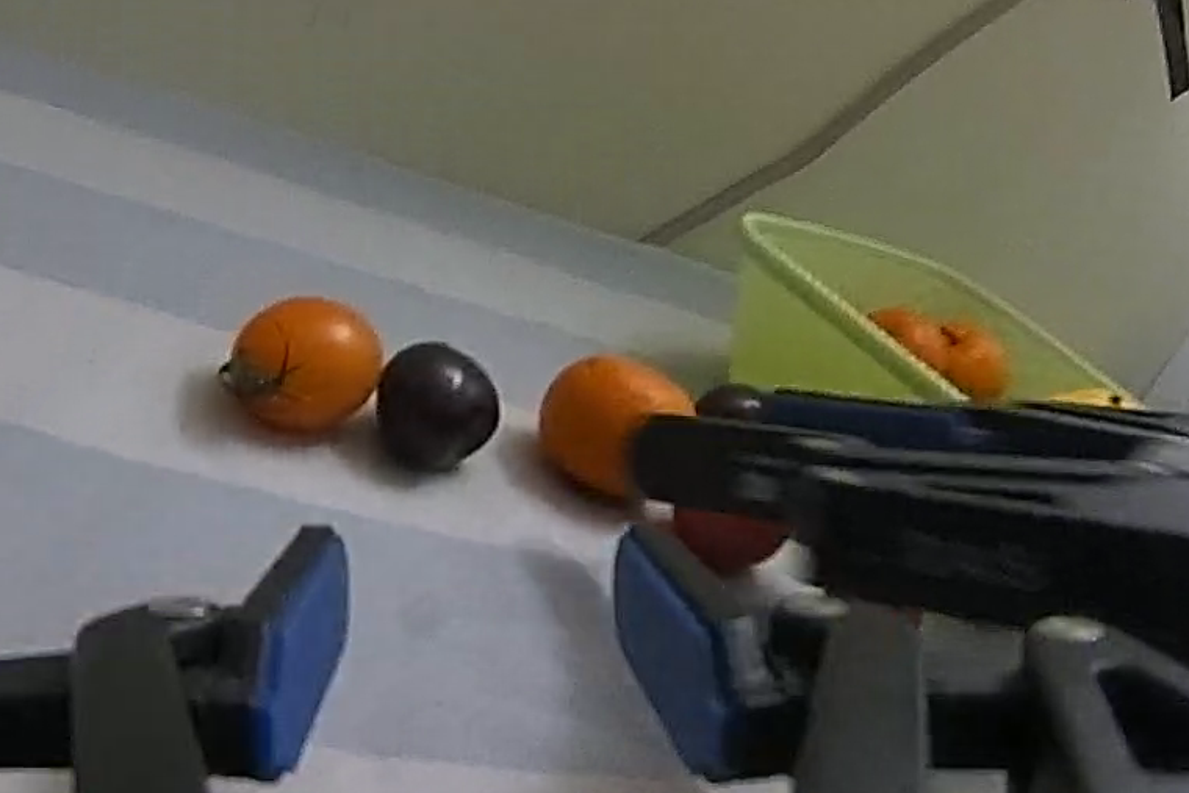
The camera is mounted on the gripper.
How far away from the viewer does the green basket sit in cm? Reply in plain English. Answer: 33.3 centimetres.
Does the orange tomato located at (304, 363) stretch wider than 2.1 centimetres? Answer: yes
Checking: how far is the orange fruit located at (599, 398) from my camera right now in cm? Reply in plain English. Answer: I'd estimate 26.7 centimetres.
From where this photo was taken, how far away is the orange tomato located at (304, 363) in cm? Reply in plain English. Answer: It's about 23.5 centimetres away.
